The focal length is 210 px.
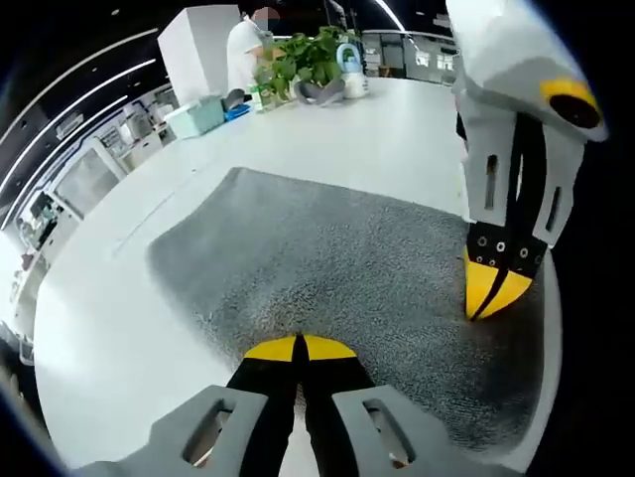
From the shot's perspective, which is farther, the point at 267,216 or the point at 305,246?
the point at 267,216

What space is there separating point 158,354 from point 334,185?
244 mm

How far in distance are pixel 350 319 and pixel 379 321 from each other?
0.061 ft

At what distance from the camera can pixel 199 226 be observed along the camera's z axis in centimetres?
22.1

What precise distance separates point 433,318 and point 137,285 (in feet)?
0.946

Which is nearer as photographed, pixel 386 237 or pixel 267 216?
pixel 386 237

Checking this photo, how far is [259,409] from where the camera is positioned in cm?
4.7

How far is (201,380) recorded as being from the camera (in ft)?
0.356

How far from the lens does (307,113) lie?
0.491 meters

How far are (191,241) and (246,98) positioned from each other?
0.784 metres

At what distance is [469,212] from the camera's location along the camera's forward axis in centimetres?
8.4

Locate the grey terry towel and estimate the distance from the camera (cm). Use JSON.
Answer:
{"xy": [327, 268], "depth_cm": 15.3}

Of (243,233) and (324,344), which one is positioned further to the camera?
(243,233)

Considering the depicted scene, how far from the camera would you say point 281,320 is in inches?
5.14

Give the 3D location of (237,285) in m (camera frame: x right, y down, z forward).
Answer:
(-0.054, 0.034, 0.155)

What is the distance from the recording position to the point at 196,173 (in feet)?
1.153

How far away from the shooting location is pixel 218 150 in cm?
41.4

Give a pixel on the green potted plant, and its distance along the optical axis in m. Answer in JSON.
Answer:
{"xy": [303, 60], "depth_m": 0.482}

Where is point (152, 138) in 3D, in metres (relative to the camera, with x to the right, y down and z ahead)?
(-1.777, -1.173, 1.703)
